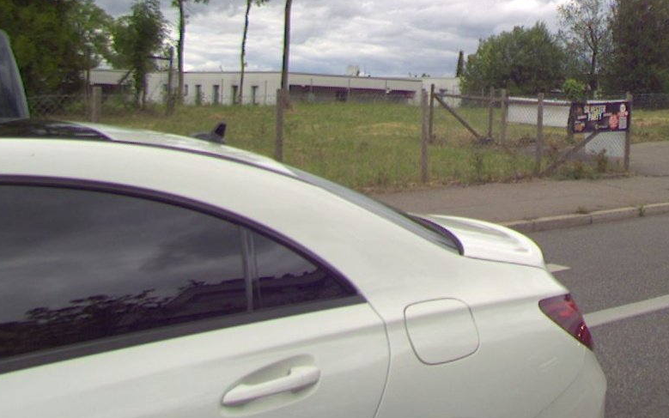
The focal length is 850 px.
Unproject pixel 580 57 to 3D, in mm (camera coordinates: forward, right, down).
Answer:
(57527, 17265, -10034)

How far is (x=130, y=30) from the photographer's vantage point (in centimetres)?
2770

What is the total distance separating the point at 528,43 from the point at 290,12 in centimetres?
2508

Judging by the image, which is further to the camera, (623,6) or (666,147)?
(623,6)

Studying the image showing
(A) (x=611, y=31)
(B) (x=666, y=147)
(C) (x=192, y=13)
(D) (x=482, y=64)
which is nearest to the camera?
(B) (x=666, y=147)

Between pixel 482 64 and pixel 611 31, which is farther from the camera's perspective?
pixel 611 31

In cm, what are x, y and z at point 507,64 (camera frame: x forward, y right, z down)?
(5340, 1115, -881)

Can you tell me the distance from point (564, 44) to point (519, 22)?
21.5 feet

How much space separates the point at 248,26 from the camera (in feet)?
134

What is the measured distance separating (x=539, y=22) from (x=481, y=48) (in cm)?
443

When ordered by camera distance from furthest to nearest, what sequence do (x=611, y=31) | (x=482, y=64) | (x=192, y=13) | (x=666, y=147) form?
(x=611, y=31) > (x=482, y=64) > (x=192, y=13) > (x=666, y=147)

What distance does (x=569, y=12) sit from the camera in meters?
58.7

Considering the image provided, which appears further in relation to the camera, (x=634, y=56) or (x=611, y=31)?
(x=611, y=31)

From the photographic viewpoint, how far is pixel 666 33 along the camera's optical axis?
5487 centimetres

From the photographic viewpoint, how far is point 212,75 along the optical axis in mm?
67693

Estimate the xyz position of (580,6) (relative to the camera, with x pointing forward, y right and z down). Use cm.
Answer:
(5672, 1713, -1341)

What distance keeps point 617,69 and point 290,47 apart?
32.2 meters

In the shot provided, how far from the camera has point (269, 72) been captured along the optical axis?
200 feet

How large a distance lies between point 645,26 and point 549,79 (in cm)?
803

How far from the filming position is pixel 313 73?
2406 inches

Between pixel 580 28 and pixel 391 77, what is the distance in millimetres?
15107

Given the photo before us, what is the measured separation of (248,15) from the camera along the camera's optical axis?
41.1m

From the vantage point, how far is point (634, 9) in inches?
2176
